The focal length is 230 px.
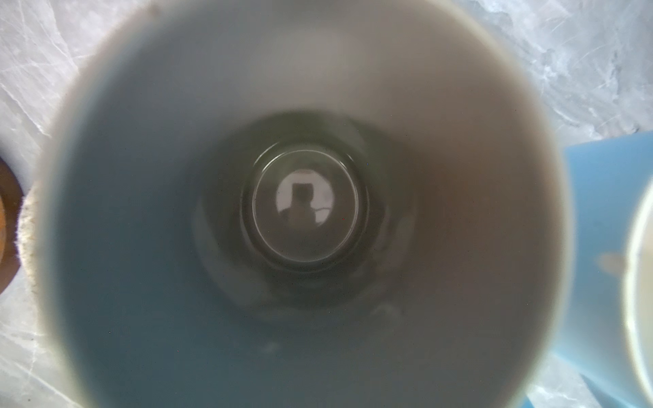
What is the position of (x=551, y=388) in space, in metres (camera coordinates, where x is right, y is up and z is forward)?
(0.186, -0.143, 0.182)

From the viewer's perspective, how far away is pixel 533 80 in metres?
0.175

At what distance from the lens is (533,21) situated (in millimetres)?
174

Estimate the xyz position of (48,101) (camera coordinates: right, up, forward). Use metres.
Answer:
(-0.158, 0.053, 0.134)

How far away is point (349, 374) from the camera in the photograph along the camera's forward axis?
0.204 feet

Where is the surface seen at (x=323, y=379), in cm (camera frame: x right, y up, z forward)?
(0.1, -4.8, 6.4)

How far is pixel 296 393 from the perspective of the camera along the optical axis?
0.196 feet

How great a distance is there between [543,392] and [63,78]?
15.50 inches

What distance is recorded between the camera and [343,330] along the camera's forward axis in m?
0.081

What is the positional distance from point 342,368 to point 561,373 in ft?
0.777

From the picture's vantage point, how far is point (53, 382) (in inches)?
5.41

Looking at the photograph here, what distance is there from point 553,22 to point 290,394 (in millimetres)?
282

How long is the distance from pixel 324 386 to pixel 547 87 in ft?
0.804

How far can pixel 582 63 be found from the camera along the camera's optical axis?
7.10 inches

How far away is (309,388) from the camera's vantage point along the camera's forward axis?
62 mm

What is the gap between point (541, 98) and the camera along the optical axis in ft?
0.578
